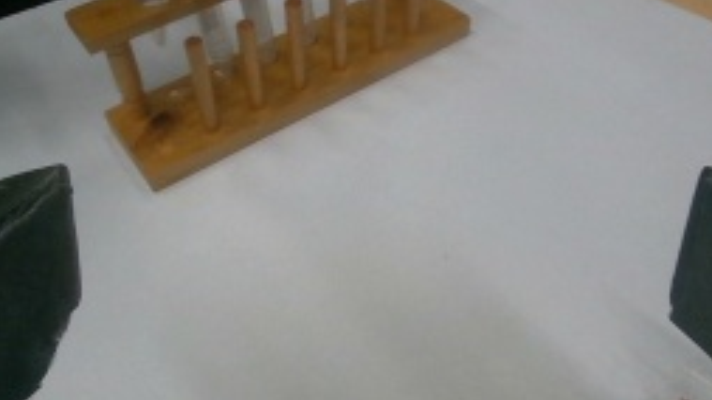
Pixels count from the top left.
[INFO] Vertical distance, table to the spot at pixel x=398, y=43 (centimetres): 1.5
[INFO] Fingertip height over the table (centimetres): 16.0
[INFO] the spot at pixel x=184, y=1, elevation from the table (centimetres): 8.3
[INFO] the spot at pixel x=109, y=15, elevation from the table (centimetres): 8.4
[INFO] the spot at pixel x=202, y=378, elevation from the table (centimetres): 0.0
